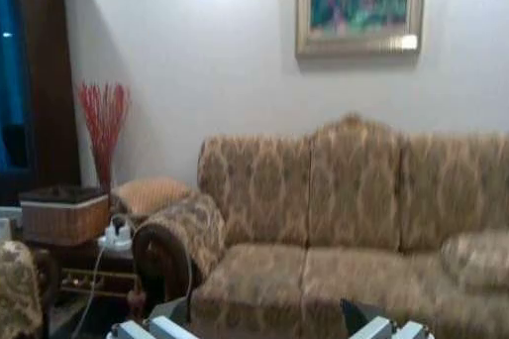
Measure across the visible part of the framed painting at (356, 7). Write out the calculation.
Physical span: about 77.5 cm
Opposite edges: (297, 7), (422, 7)
Apparent span = 422 - 297 = 125 px
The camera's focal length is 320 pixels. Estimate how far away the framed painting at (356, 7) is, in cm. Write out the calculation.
Distance from the camera = focal length * physical span / apparent span = 320 * 77.5 / 125 = 198.4 cm
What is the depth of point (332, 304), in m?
1.39
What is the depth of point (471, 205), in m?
1.75
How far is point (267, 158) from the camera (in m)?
2.04
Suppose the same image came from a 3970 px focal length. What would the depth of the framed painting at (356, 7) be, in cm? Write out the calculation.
Distance from the camera = focal length * physical span / apparent span = 3970 * 77.5 / 125 = 2461.4 cm
